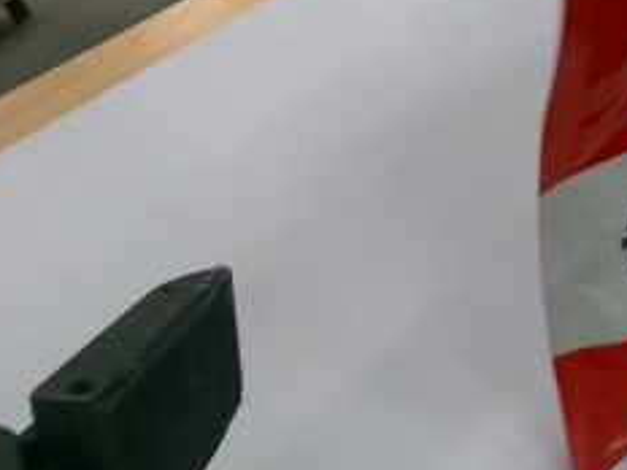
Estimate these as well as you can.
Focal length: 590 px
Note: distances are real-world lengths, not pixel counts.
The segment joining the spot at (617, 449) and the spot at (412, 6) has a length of 31.1 centimeters.
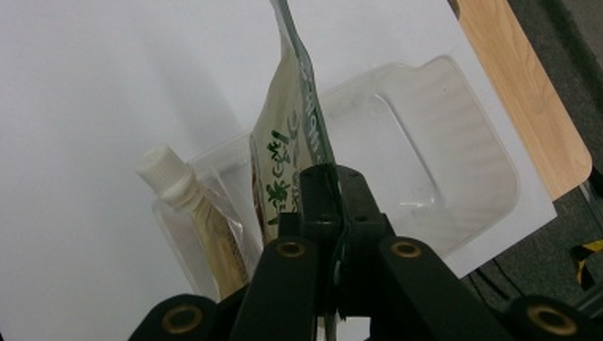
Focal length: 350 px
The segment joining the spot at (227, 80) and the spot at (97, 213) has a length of 16.1 centimeters.
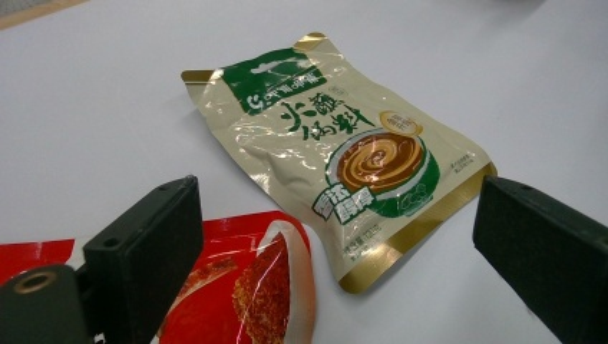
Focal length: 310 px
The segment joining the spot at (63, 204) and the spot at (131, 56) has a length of 15.0 centimeters.
